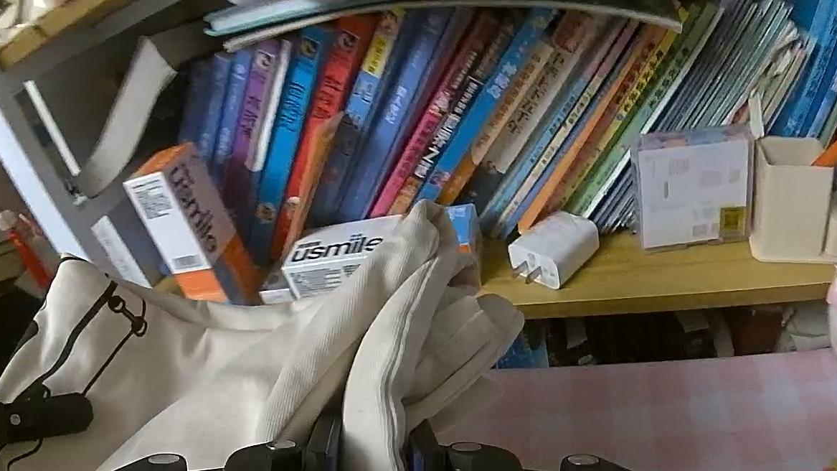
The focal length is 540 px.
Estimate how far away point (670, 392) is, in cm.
29.1
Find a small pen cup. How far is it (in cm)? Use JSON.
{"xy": [792, 204], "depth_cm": 25.9}
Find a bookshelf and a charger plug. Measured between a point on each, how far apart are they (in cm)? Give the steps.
Bookshelf: pixel (638, 276), depth: about 32.7 cm
Charger plug: pixel (556, 251), depth: about 33.5 cm
Offset across the image: about 6.0 cm
Depth offset = 33.5 - 32.7 = 0.8 cm
Straight-line distance = sqrt(offset across the image^2 + depth offset^2) = sqrt(6.0^2 + 0.8^2) = 6.1 cm
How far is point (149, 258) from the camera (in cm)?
51.1
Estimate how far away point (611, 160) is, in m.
0.333
